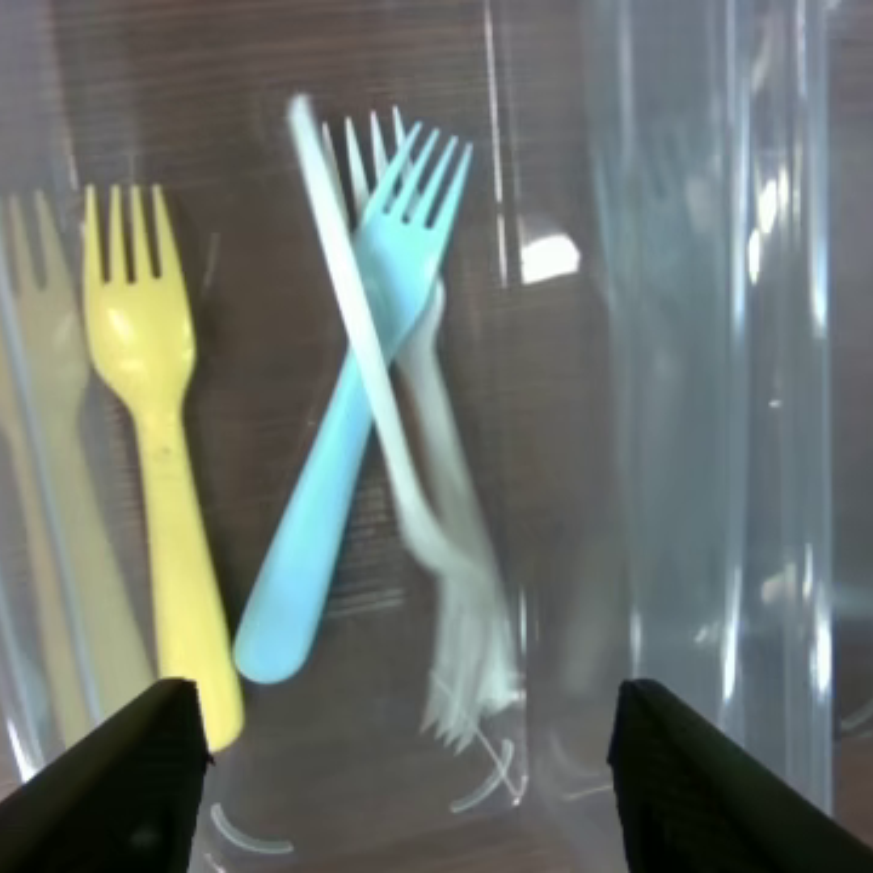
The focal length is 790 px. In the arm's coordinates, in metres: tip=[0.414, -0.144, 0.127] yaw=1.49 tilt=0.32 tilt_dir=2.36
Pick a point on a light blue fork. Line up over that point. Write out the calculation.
Light blue fork: pixel (401, 246)
Spot straight below the gripper: (312, 460)
Error right in the image ≈ 0.025 m
Error up in the image ≈ 0.059 m
Image right, in the arm's axes = (cos(yaw), sin(yaw)) = (cos(1.49), sin(1.49)) = (0.081, 0.997)
Image up, in the arm's axes = (-sin(yaw), cos(yaw)) = (-0.997, 0.081)
Move = error right × image right + error up × image up = 0.025 × (0.081, 0.997) + 0.059 × (-0.997, 0.081) = (-0.057, 0.030) m
Goal = tip + move = (0.414, -0.144) + (-0.057, 0.030) = (0.357, -0.114) m
Length of the move = √((-0.057)² + 0.030²) = 0.064 m
Lined up before the move (within 0.02 m)? 0.064 ≥ 0.02, so no
